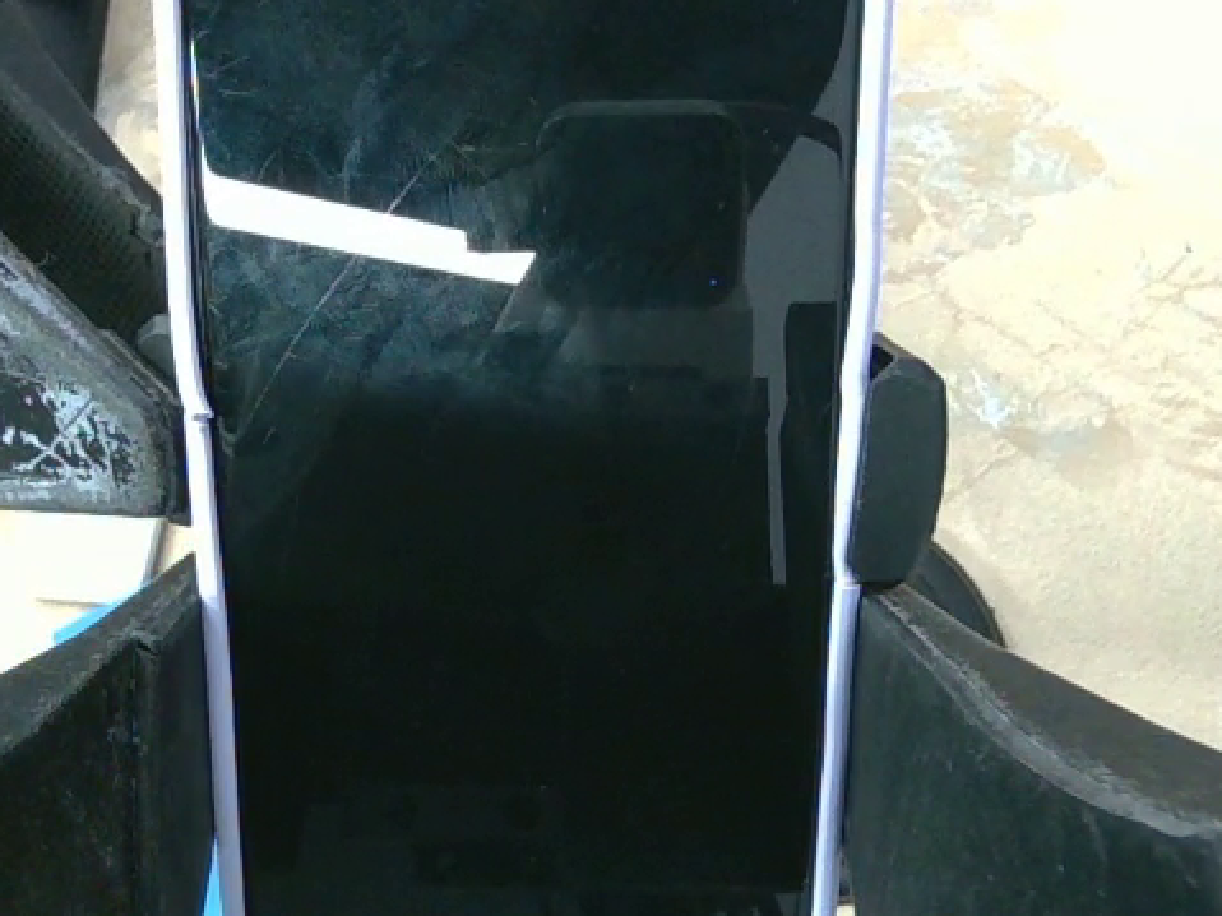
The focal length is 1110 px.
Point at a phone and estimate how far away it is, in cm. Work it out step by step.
Position in the image: (521, 36)
Edge pixels: (187, 443), (858, 443)
Apparent size = 858 - 187 = 671 px
True size ≈ 7.2 cm
Depth = focal length · true size / apparent size = 1110 · 7.2 / 671 = 11.9 cm
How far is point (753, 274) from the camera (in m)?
0.115
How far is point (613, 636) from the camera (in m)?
0.122
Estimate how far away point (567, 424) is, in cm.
11.8
